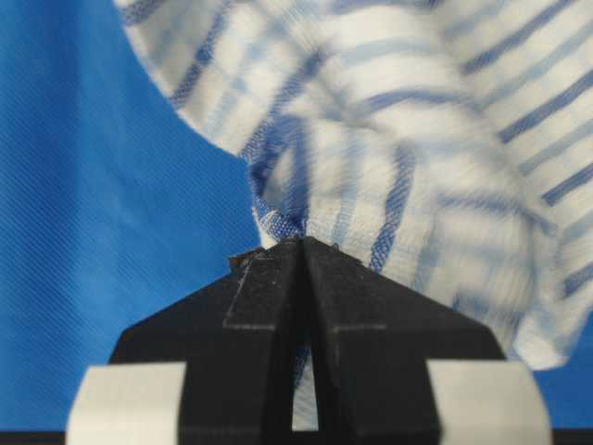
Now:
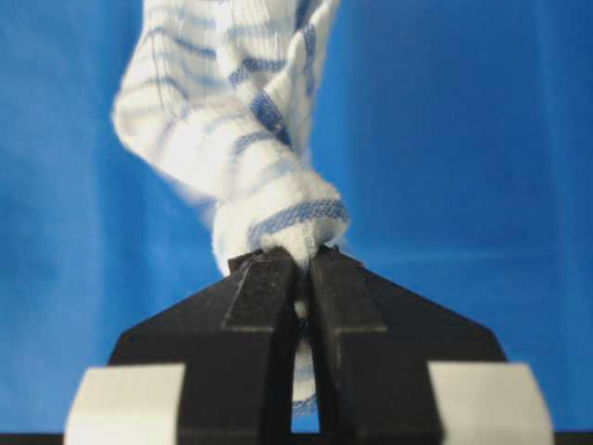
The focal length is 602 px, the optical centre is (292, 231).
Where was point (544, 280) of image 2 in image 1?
out of view
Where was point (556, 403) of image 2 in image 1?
out of view
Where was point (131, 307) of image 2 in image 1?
[39, 391]
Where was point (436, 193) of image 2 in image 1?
out of view
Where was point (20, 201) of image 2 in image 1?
out of view
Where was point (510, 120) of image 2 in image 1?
out of view
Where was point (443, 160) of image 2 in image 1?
out of view
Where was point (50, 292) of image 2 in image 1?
out of view
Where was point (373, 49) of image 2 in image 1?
out of view
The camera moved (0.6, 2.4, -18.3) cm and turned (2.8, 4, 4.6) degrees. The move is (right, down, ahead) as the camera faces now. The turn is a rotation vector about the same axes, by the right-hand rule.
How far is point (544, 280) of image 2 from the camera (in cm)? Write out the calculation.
Same point in image 1: out of view, so can't triangulate
Estimated depth ≈ 41.0 cm
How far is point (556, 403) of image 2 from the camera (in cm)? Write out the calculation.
Same point in image 1: out of view, so can't triangulate
Estimated depth ≈ 39.9 cm
